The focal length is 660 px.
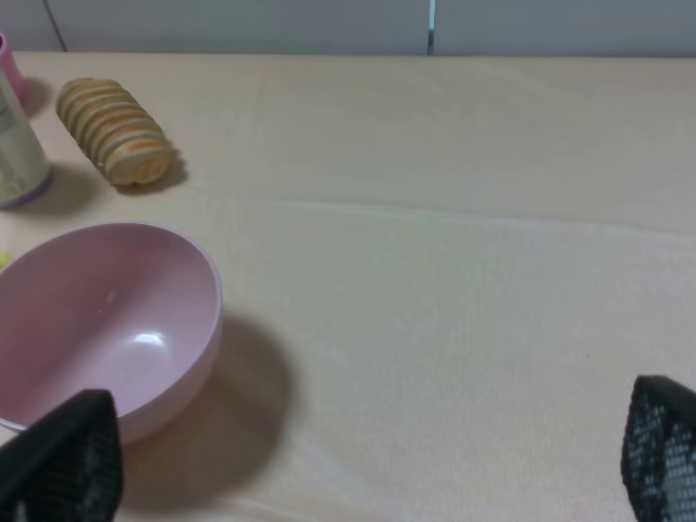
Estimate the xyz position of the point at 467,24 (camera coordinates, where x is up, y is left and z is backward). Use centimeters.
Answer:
(23.4, -11.5, -65.9)

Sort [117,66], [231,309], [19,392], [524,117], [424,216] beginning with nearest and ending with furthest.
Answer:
[19,392] < [231,309] < [424,216] < [524,117] < [117,66]

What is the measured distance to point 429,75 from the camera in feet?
2.116

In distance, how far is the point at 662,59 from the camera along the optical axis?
2.121 feet

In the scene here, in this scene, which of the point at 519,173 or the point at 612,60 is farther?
the point at 612,60

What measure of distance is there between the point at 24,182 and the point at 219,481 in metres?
0.310

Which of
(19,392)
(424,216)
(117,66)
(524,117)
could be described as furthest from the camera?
(117,66)

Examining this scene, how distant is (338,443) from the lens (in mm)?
388

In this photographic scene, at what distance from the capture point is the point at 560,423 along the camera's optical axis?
38.9cm

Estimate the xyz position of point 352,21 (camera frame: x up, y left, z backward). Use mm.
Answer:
(243, -2, -673)

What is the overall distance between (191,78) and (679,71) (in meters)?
0.466

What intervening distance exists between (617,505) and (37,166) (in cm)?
48.4

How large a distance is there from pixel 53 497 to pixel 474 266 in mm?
413

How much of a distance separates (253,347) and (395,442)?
11.4cm

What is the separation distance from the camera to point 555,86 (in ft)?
2.043

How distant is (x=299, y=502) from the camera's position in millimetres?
366

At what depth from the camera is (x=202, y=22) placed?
689mm

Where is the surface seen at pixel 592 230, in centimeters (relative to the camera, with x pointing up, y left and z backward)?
(2.3, -18.0, -49.6)

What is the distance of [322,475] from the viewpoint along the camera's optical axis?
0.375 meters

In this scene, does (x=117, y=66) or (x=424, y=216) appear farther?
(x=117, y=66)

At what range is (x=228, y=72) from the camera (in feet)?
2.183

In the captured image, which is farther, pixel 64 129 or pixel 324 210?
pixel 64 129

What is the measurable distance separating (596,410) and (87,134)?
443 mm
